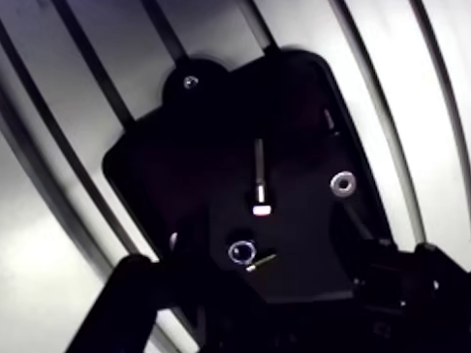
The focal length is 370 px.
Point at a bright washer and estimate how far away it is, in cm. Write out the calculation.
Pixel: (342, 182)
Endpoints: (332, 192), (355, 176)
Span in the image = sqrt((355 - 332)^2 + (192 - 176)^2) = 28 px
Physical span ≈ 1.8 cm
Distance from the camera = focal length * physical span / span in the image = 370 * 1.8 / 28 = 23.8 cm
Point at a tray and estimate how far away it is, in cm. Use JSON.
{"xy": [174, 176], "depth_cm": 23.8}
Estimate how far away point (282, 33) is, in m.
0.203
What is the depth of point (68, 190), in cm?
25.8
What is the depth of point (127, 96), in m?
0.227
